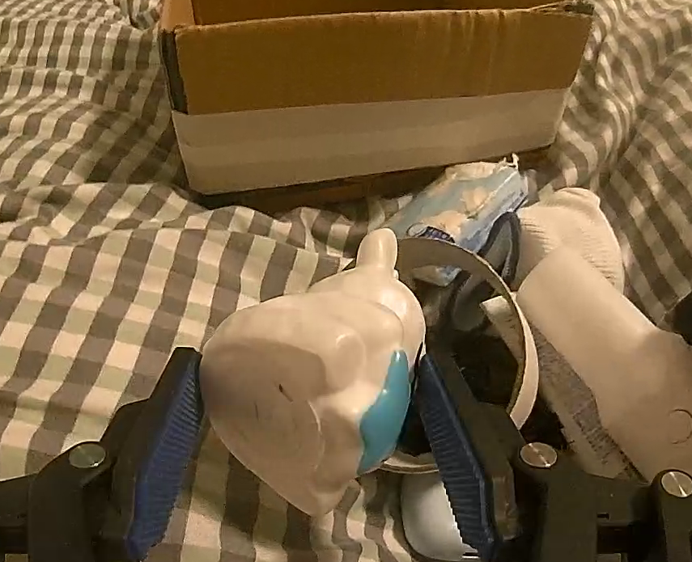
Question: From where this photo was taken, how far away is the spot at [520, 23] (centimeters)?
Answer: Around 20.2 centimeters

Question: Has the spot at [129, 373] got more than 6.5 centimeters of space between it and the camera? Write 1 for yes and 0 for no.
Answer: 1

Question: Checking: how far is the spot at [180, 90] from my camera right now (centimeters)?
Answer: Around 19.4 centimeters

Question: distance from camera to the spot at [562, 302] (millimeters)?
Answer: Around 167 millimeters

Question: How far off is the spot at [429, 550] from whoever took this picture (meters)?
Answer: Around 0.155 meters

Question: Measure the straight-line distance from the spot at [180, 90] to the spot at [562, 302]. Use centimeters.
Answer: Around 17.5 centimeters

